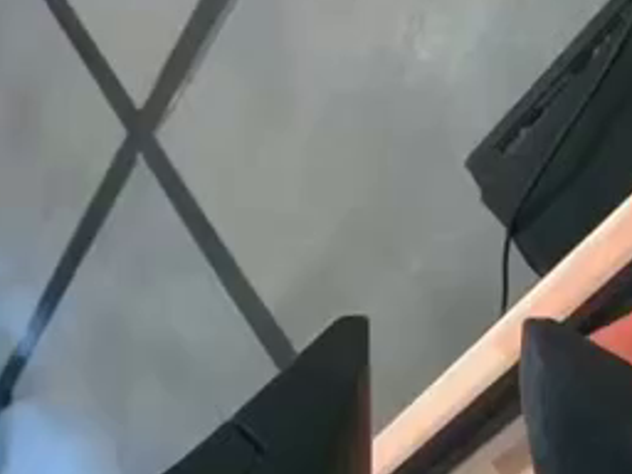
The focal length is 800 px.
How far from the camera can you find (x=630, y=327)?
342 mm

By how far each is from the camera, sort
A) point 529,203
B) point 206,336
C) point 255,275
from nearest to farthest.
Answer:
point 529,203, point 255,275, point 206,336

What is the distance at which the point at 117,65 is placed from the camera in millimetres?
2073

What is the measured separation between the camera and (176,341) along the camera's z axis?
2.044 metres

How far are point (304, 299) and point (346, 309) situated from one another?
118mm

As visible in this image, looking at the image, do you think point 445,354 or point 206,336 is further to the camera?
point 206,336

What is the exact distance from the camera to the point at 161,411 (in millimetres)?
2121

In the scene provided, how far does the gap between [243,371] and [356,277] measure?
43.5 centimetres

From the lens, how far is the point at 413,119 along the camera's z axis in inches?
57.98

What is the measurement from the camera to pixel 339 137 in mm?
1604

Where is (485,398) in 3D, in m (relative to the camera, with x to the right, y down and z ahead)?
(0.089, 0.084, 0.415)

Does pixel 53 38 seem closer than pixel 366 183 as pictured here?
No

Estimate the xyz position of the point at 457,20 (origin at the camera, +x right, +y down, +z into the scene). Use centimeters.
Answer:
(25.0, -37.9, 138.7)

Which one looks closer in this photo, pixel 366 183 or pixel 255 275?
pixel 366 183

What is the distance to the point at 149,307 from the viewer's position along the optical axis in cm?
209.9

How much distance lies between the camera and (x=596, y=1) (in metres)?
1.203

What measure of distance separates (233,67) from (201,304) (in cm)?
56.6

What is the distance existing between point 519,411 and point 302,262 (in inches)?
51.48

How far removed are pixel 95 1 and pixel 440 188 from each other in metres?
1.149

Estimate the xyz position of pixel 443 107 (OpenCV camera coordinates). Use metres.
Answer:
(0.230, -0.232, 1.425)

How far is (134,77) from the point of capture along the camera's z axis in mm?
2034

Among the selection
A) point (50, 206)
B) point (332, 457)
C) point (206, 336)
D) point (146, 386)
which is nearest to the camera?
point (332, 457)

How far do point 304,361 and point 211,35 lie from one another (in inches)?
71.49
